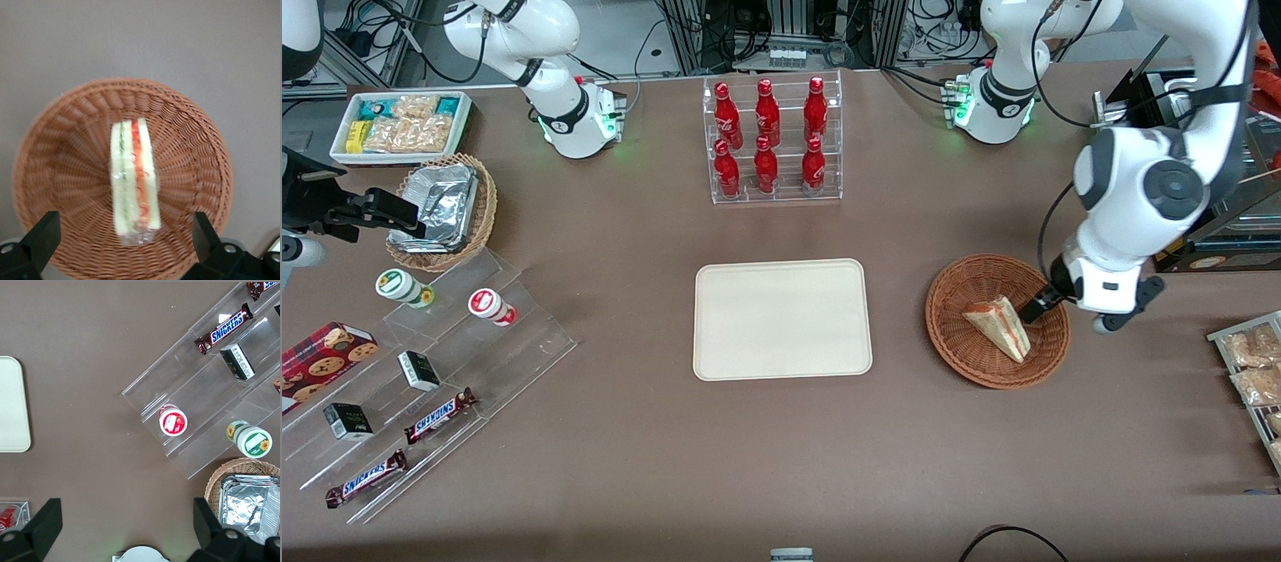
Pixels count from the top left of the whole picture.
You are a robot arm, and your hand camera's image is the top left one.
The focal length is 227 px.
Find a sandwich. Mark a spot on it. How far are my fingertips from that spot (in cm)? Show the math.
Where the fingertips would meet: at (128, 215), depth ≈ 16.3 cm
Sandwich: at (133, 178), depth ≈ 25.3 cm
Ahead = object depth - fingertip depth = 25.3 - 16.3 = 9.0 cm
Right of the fingertips ≈ 0.0 cm
Down from the fingertips ≈ -1.3 cm
Distance = sqrt(ahead^2 + right^2 + down^2) = sqrt(9.0^2 + 0.0^2 + (-1.3)^2) = 9.1 cm
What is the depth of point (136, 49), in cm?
33.7
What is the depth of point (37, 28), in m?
0.328
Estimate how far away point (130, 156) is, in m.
0.267
